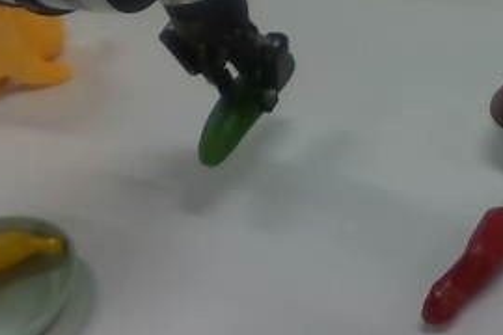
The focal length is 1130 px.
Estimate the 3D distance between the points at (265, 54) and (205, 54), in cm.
6.8
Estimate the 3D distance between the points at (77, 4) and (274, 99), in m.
0.280
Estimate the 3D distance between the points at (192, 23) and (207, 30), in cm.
1.6
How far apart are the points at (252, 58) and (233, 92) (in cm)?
7.6
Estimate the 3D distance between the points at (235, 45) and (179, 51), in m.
0.078
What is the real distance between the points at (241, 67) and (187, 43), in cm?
7.5
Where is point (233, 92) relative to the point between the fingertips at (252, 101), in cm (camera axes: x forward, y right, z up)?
0.7, -2.1, 0.9
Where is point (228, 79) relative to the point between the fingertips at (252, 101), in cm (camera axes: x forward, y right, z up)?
-0.5, -2.4, 2.3
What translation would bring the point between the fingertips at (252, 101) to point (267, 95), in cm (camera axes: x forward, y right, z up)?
-3.3, 2.0, 0.7
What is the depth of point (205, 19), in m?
1.046
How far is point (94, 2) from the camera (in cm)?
90.4
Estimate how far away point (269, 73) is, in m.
1.105
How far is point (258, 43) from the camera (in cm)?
108.9
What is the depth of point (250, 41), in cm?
108.4
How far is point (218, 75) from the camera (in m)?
1.159
